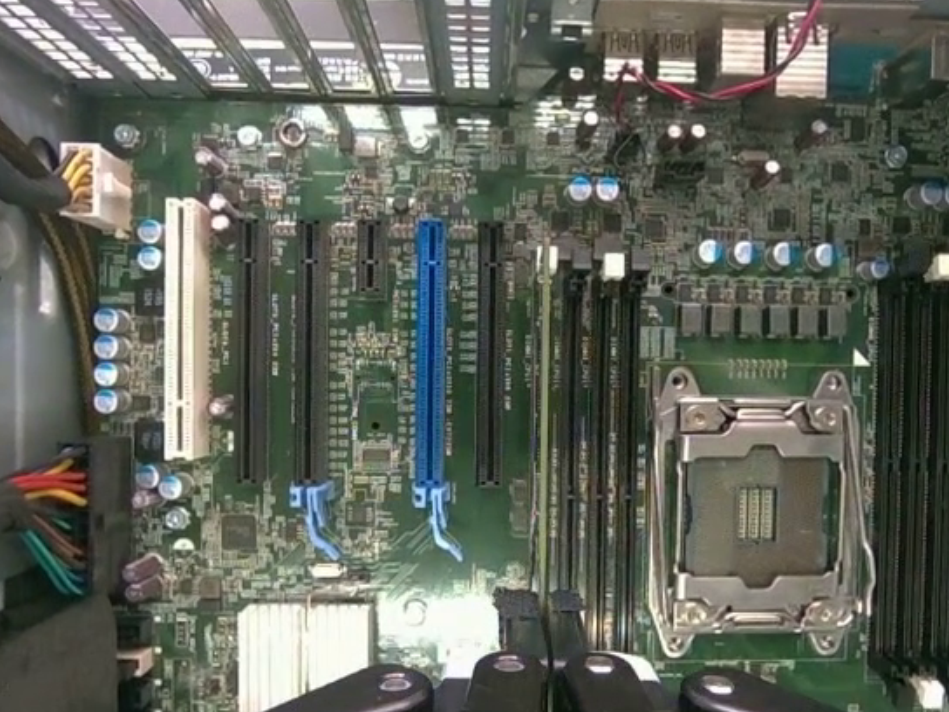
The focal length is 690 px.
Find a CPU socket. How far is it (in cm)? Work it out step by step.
Pixel: (759, 541)
Endpoints: (761, 398), (761, 630)
Span in the image = 630 - 398 = 232 px
Real span ≈ 8.2 cm
Depth = focal length · real span / span in the image = 690 · 8.2 / 232 = 24.4 cm
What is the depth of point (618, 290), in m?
0.24
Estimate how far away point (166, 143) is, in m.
0.23
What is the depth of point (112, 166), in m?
0.22
